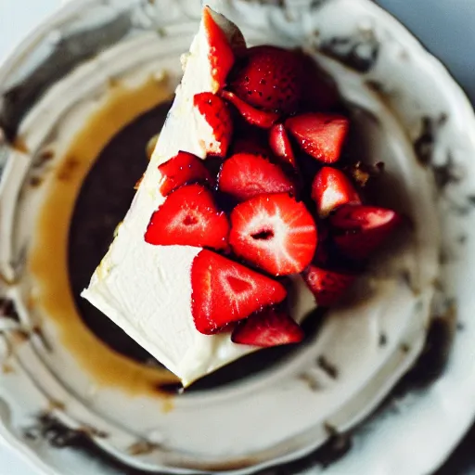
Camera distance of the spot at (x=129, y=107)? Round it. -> Approximately 15 inches
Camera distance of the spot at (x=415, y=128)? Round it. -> Approximately 14 inches
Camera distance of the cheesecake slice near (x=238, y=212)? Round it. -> Approximately 13 inches
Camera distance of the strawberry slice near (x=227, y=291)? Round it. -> Approximately 13 inches
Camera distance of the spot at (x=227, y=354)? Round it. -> Approximately 13 inches
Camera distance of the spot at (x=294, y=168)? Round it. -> Approximately 13 inches
